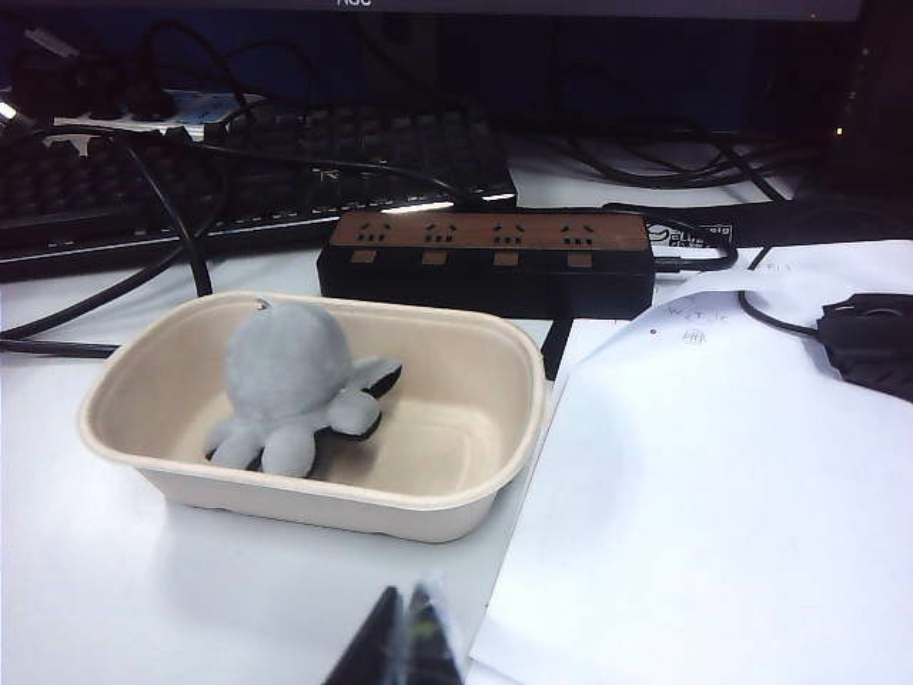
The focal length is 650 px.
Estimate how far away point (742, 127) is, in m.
0.585
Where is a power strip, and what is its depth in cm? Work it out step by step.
Location: (518, 264)
Opposite edges: (317, 264), (652, 264)
Size in the image = 652 − 317 = 335 px
Real size ≈ 19.2 cm
Depth = focal length × real size ÷ size in the image = 650 × 19.2 ÷ 335 = 37.3 cm
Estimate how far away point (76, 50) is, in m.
0.543
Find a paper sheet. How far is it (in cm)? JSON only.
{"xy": [711, 534], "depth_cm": 26.1}
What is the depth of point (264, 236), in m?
0.430
